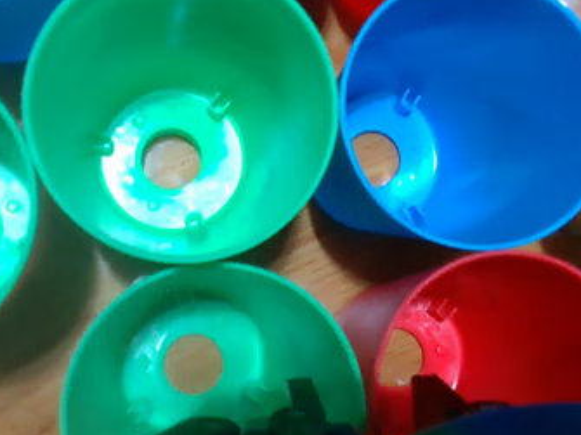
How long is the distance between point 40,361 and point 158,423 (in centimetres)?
4.8

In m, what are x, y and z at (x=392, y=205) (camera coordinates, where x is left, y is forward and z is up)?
(-0.039, 0.303, 0.005)

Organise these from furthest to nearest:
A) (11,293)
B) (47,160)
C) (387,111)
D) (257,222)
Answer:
(387,111), (11,293), (257,222), (47,160)

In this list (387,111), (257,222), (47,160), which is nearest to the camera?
(47,160)

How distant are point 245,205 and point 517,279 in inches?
3.58

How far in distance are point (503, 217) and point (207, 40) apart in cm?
10.4

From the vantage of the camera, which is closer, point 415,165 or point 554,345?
point 554,345

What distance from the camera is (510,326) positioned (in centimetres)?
26.4

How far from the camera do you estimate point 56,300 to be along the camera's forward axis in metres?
0.277

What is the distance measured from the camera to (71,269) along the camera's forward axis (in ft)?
0.917

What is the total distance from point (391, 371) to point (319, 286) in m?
0.041

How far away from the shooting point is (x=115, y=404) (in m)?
0.254

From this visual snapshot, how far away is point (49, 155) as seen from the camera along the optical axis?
197mm

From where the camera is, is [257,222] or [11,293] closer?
[257,222]

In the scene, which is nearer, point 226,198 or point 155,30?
point 155,30

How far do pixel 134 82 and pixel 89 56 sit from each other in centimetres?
4.5

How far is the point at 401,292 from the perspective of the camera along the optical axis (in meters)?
0.220

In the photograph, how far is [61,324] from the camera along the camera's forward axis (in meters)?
0.277

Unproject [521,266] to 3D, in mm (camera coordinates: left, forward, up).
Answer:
(-64, 223, -13)

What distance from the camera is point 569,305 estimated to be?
0.229 metres

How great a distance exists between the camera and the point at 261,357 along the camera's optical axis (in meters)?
0.285

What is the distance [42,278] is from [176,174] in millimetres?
61

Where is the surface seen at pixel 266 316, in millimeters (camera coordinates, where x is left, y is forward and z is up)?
(8, 256, -32)
